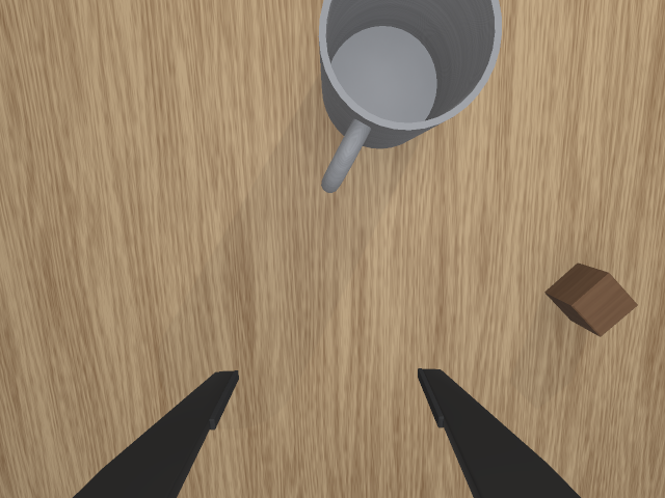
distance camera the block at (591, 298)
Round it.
23 cm

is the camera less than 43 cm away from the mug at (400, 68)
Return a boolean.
True

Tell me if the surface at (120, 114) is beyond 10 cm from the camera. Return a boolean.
True

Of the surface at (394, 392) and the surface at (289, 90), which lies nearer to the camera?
The surface at (289, 90)

